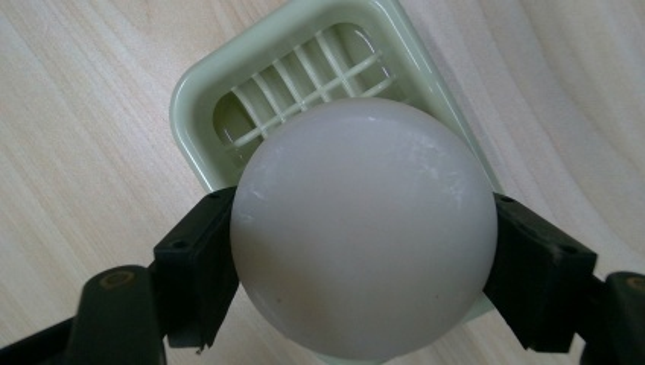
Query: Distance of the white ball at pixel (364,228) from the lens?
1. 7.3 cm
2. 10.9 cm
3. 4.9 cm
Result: 1
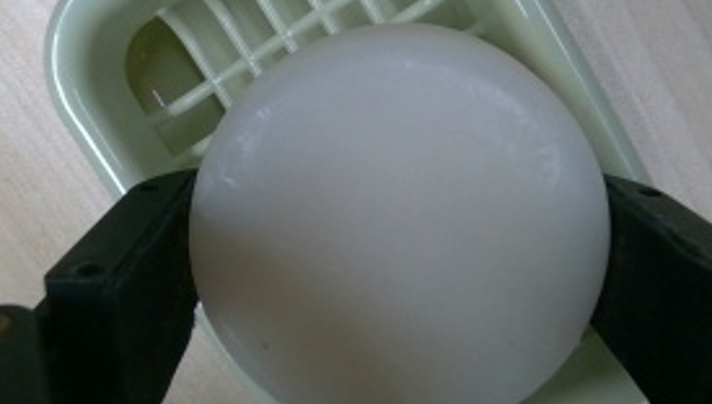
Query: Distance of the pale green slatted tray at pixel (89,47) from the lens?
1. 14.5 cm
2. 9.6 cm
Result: 2
